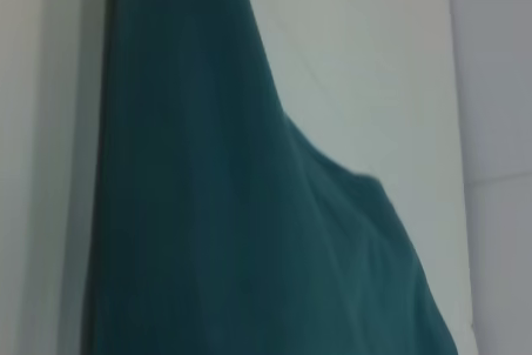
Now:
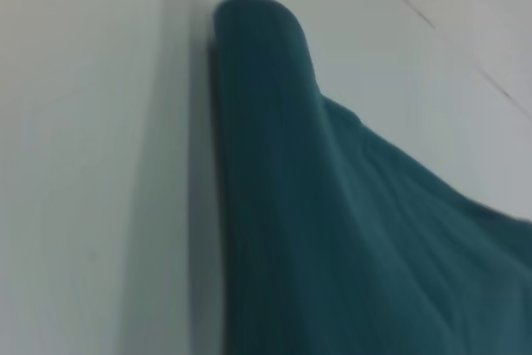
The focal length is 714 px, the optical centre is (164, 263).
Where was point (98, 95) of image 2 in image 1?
out of view
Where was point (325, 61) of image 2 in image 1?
out of view
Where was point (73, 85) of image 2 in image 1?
out of view
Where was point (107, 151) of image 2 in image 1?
out of view
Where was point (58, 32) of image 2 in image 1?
out of view
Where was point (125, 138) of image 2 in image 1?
out of view
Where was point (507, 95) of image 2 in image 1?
[320, 78]
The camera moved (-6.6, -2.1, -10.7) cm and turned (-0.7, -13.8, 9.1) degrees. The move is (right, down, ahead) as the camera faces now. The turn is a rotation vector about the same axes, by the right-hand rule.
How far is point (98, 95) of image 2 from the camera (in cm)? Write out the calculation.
Same point in image 1: out of view, so can't triangulate
Estimated depth ≈ 23.9 cm
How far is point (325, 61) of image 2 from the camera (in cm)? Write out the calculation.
Same point in image 1: out of view, so can't triangulate
Estimated depth ≈ 34.3 cm
